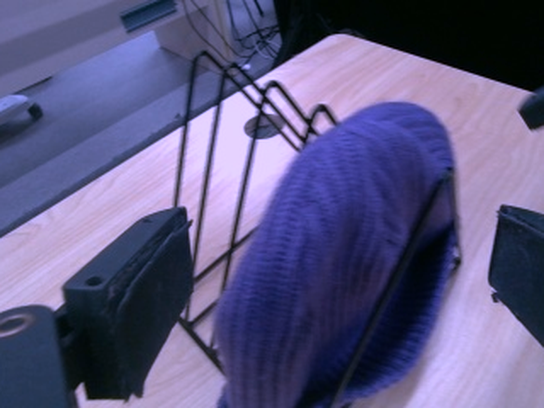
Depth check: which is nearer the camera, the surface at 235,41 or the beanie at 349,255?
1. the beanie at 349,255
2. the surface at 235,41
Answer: 1.
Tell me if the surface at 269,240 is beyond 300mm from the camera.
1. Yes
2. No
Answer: 2.
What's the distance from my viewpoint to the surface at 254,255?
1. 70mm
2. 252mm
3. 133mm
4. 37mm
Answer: 3.
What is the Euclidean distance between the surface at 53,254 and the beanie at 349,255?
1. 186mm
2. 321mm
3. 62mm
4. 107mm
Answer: 2.
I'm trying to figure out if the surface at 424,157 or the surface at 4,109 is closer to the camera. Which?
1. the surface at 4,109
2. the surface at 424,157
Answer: 2.
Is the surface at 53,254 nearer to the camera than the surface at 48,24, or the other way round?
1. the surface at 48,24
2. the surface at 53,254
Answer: 2.
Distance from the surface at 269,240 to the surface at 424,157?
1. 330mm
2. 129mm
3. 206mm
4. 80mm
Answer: 4.
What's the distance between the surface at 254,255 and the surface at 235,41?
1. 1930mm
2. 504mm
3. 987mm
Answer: 1.
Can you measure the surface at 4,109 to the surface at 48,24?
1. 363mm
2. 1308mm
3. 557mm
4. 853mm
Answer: 3.
